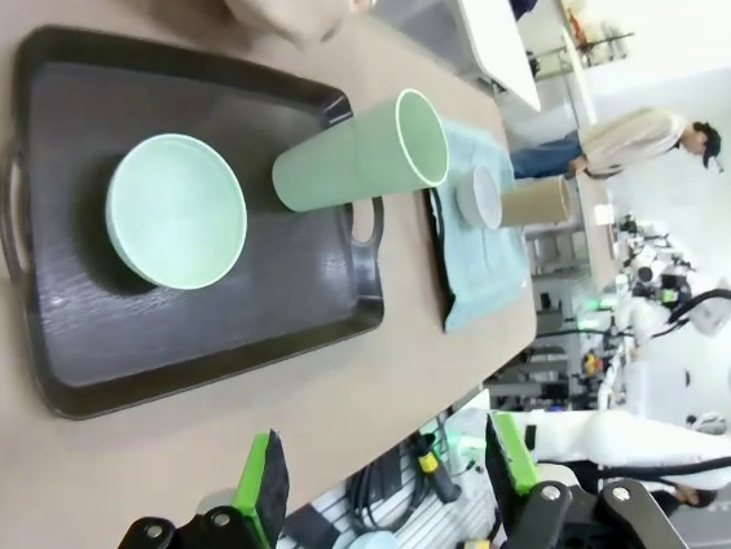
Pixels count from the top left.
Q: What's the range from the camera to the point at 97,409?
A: Approx. 0.298 m
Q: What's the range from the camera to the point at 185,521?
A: Approx. 0.369 m
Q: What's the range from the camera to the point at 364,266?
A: Approx. 0.620 m
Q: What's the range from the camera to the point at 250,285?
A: Approx. 0.476 m
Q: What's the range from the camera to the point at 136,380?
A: Approx. 0.341 m
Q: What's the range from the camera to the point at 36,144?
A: Approx. 0.281 m
